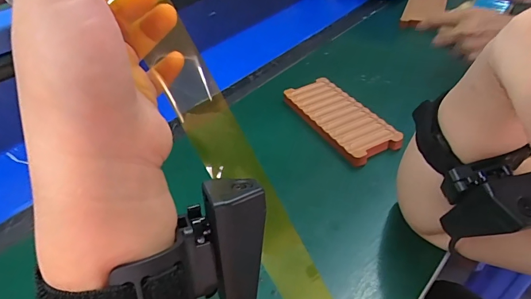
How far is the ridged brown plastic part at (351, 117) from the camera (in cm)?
50.6
